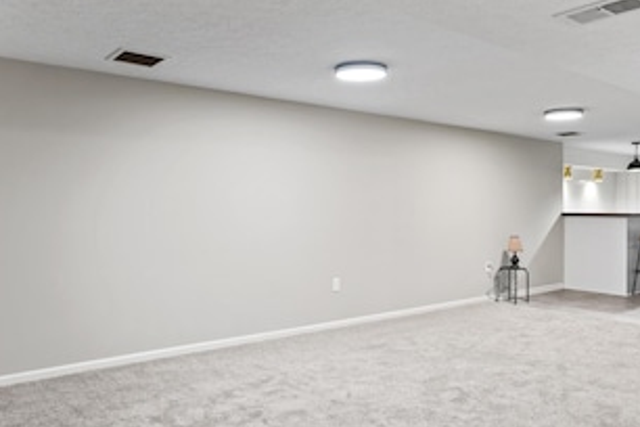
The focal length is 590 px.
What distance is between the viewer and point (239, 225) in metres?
5.03

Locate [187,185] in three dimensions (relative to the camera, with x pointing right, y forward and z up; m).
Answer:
(-1.06, 4.69, 0.22)

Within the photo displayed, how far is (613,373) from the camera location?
4.21 meters

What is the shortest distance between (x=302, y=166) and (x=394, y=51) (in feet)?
6.57

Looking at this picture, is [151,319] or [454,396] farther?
[151,319]

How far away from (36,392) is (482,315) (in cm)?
444

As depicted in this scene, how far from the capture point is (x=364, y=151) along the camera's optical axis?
19.8 feet

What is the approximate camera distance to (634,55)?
3027mm

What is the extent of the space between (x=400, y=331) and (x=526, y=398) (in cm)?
198

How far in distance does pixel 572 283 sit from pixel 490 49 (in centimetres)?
573

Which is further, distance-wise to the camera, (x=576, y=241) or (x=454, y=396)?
(x=576, y=241)

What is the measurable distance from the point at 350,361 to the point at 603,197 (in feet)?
26.2

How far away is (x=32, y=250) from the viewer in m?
3.97

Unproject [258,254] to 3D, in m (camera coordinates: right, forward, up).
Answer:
(-0.54, 5.17, -0.36)

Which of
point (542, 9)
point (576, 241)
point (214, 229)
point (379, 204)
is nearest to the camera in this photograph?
point (542, 9)

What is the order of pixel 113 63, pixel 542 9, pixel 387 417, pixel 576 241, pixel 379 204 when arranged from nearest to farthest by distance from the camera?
pixel 542 9 < pixel 387 417 < pixel 113 63 < pixel 379 204 < pixel 576 241

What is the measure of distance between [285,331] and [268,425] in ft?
7.03

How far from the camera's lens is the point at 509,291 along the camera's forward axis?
761cm

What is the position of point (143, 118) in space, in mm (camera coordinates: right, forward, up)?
(-1338, 4455, 720)

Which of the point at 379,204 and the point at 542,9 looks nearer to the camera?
the point at 542,9

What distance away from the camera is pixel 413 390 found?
385 cm

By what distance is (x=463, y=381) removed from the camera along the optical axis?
4032mm

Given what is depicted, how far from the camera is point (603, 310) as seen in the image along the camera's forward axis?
6.64 m
